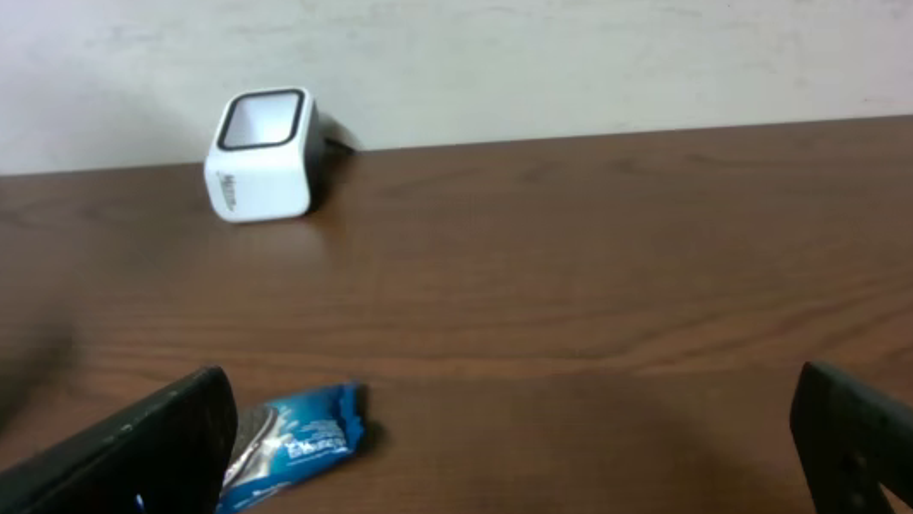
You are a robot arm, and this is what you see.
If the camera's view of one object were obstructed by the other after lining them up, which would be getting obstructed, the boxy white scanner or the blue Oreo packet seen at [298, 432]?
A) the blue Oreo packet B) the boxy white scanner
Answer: B) the boxy white scanner
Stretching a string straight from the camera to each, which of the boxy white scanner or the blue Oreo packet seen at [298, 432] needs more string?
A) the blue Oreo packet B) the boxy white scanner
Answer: B) the boxy white scanner
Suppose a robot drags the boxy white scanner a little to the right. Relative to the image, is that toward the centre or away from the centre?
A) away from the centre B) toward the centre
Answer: B) toward the centre
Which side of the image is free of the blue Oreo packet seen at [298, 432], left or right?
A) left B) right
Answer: B) right
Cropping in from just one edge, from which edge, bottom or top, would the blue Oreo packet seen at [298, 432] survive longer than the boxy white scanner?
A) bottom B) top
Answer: B) top
